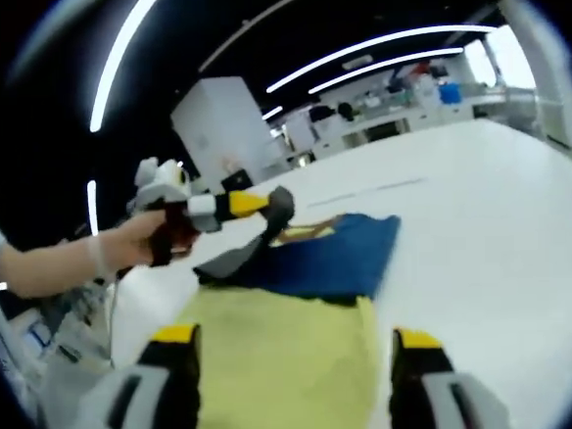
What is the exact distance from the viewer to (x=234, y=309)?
0.900 feet

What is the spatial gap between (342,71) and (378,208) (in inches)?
255.43

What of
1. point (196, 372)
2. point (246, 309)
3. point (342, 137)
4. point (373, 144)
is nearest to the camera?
point (196, 372)

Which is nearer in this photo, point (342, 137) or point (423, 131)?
point (423, 131)

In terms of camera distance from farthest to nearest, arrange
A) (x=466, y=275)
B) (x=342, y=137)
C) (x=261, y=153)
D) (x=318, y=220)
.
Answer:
1. (x=261, y=153)
2. (x=342, y=137)
3. (x=318, y=220)
4. (x=466, y=275)

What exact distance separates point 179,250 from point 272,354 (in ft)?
0.599

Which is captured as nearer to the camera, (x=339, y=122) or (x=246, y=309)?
(x=246, y=309)

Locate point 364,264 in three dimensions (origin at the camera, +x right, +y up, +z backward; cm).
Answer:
(9.0, -5.7, -21.8)

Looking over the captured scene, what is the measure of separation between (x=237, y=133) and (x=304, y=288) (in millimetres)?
2972

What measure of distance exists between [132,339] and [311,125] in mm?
2605

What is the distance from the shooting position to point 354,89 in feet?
17.129

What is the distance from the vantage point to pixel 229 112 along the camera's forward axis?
9.084ft

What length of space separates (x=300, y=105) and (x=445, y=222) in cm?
612.8

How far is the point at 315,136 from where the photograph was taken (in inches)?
95.71

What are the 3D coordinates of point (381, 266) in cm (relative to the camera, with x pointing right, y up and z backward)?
(10.5, -5.6, -20.3)

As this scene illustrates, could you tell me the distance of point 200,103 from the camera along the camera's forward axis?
2.623 metres

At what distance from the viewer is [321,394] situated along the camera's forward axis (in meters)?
0.114

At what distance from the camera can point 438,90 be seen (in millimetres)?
1525

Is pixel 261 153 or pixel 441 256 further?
pixel 261 153

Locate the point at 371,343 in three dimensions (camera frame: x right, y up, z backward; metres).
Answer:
(0.070, -0.105, -0.134)

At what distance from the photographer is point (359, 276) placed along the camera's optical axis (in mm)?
204

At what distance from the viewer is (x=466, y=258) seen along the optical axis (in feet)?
0.500

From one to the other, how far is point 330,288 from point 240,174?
2721mm
